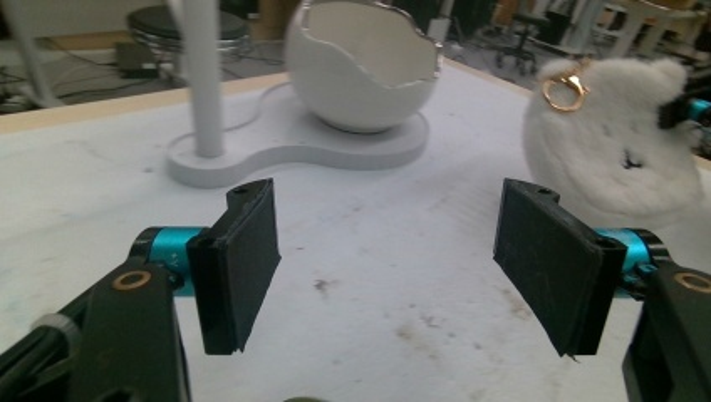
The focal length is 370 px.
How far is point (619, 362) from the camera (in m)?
0.195
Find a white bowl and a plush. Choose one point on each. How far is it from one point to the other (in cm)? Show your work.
White bowl: at (374, 37), depth ~ 36.0 cm
Plush: at (611, 161), depth ~ 26.3 cm
Offset across the image ~ 21.4 cm
Depth offset = 36.0 - 26.3 = 9.7 cm
Total distance = sqrt(offset across the image**2 + depth offset**2) = sqrt(21.4**2 + 9.7**2) = 23.5 cm
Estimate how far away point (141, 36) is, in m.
0.921
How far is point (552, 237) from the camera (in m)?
0.084
